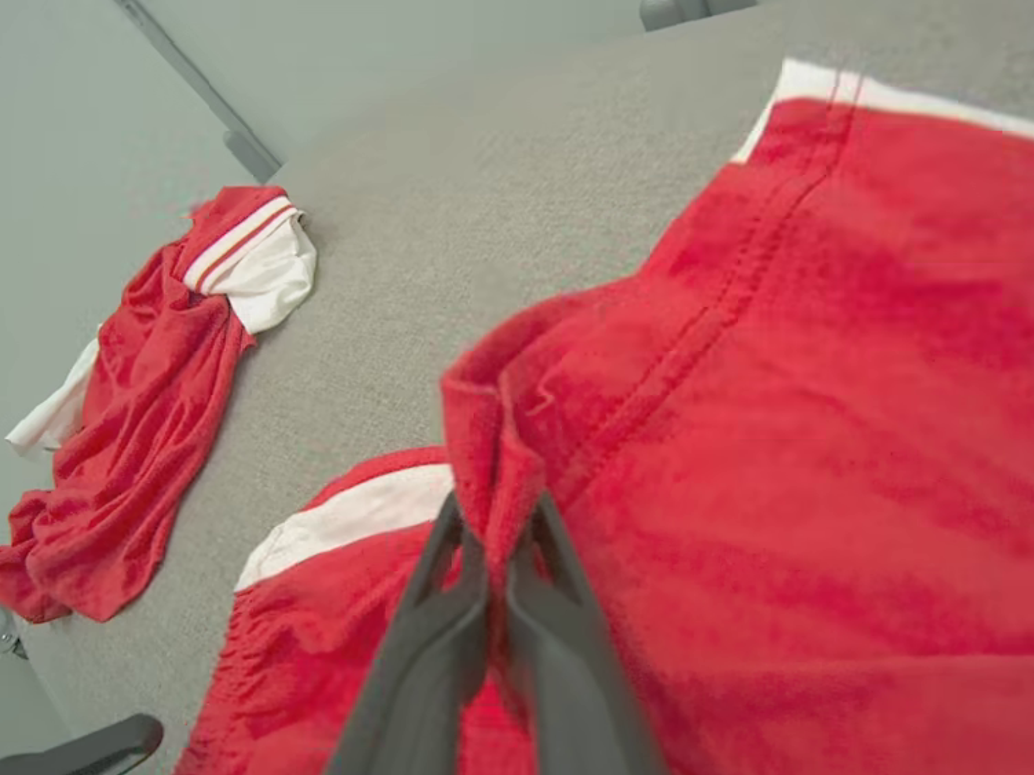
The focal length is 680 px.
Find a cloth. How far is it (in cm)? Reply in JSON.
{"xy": [219, 287], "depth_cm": 36.3}
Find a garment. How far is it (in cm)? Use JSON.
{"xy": [905, 317], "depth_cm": 12.7}
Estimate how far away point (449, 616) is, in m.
0.078
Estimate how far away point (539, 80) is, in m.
0.362
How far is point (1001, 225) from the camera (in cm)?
12.6
